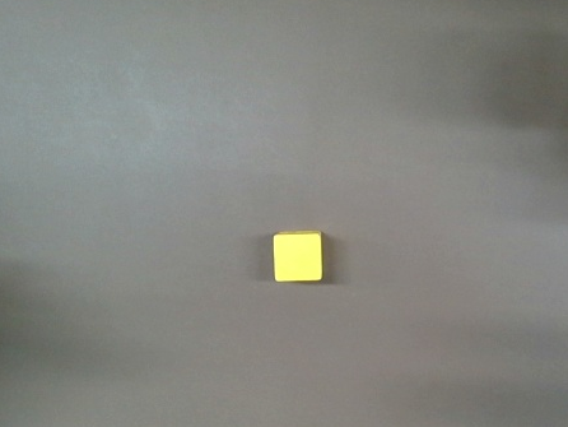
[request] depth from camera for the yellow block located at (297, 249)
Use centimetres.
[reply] 51.7 cm, roughly.
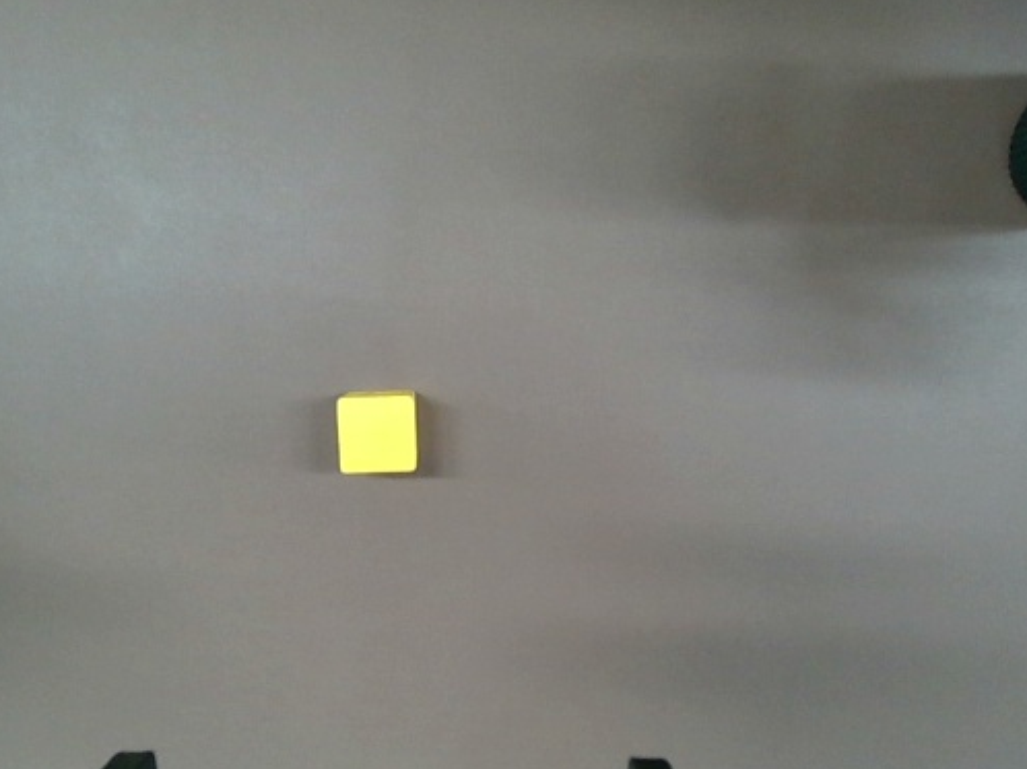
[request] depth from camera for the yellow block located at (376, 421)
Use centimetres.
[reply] 51.1 cm, roughly.
